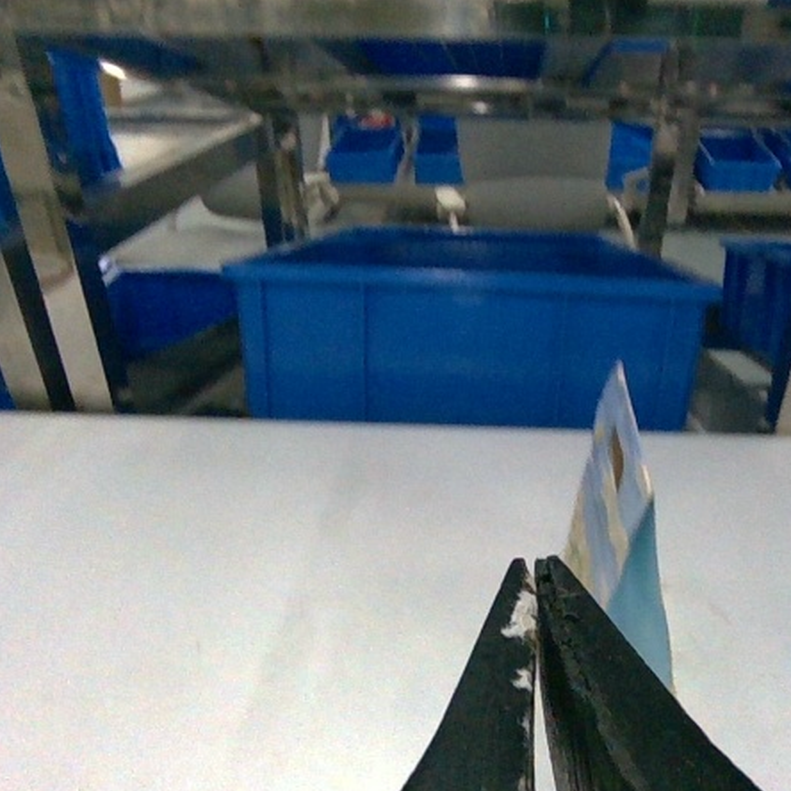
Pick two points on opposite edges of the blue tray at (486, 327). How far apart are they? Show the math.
Real size: about 43.7 cm
Opposite edges: (241, 319), (700, 335)
Size in pixels = sqrt((700 - 241)^2 + (335 - 319)^2) = 459 px
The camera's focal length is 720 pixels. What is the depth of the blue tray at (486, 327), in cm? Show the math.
Depth = focal length * real size / size in pixels = 720 * 43.7 / 459 = 68.5 cm
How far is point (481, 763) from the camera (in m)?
0.064
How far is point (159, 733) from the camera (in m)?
0.370
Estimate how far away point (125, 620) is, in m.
0.438
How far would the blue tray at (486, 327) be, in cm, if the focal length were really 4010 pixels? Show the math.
Depth = focal length * real size / size in pixels = 4010 * 43.7 / 459 = 381.8 cm
